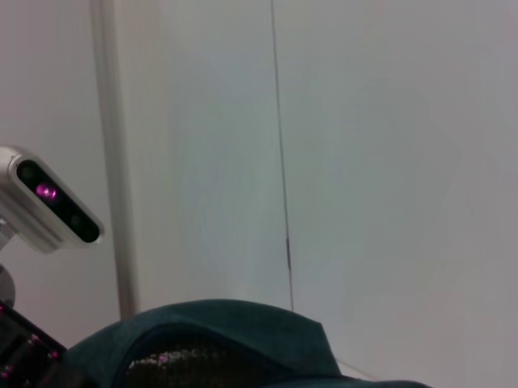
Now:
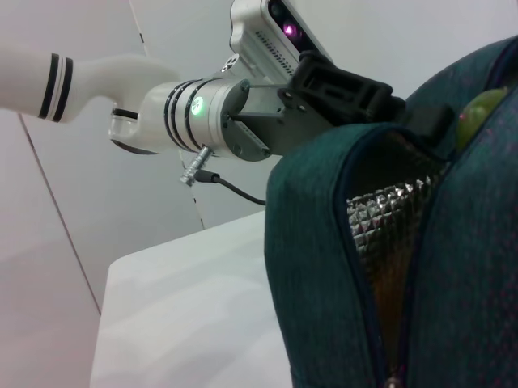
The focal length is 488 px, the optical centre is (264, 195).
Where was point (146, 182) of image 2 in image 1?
out of view
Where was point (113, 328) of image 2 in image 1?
out of view
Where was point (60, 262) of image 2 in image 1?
out of view
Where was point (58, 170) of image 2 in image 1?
out of view
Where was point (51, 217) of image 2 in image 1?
out of view
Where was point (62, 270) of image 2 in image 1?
out of view
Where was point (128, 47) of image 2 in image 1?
out of view
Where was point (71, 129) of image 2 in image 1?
out of view
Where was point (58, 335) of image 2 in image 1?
out of view
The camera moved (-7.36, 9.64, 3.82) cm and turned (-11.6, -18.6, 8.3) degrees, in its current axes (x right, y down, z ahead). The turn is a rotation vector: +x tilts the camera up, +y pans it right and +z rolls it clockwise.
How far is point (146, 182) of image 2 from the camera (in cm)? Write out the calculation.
Match in image 1: out of view, so can't triangulate
Depth ≈ 149.9 cm
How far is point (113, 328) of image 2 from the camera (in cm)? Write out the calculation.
Match in image 1: out of view, so can't triangulate
Depth ≈ 47.7 cm
